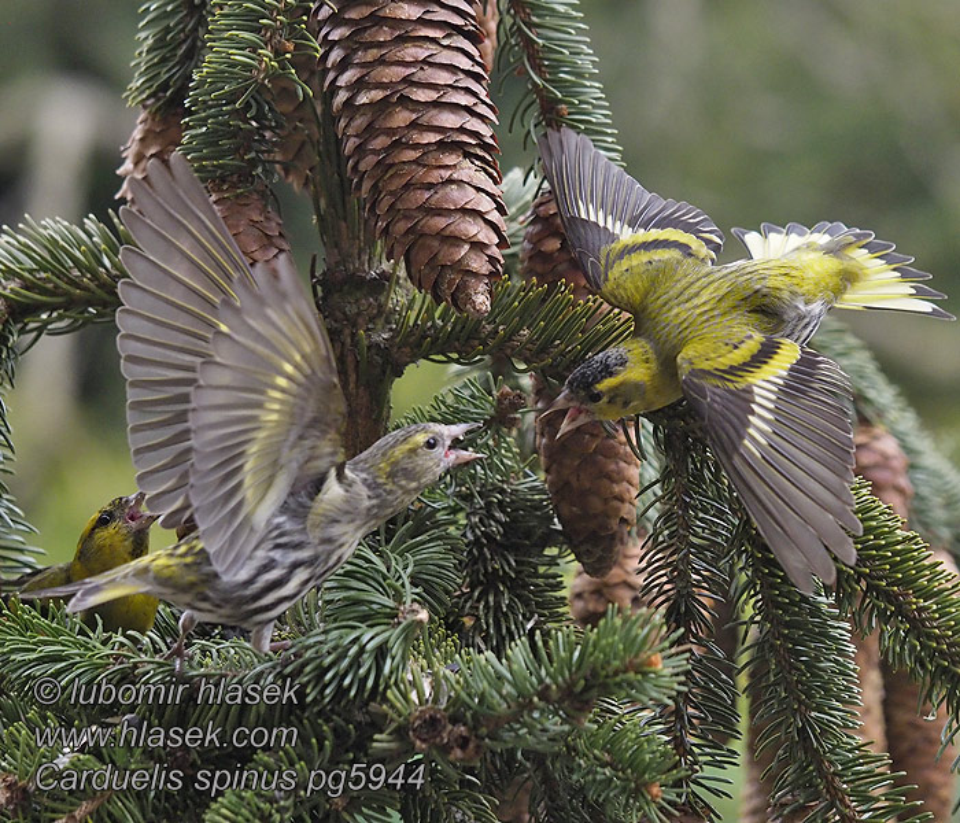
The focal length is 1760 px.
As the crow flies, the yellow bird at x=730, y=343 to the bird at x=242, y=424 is 168 millimeters.
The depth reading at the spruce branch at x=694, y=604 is 471 millimeters.
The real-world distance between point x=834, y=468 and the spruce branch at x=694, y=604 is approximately 52 millimeters.
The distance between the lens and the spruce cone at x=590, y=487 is 492 millimeters.
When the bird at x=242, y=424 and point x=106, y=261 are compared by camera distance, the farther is point x=106, y=261.
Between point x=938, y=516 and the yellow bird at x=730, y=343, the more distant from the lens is point x=938, y=516.
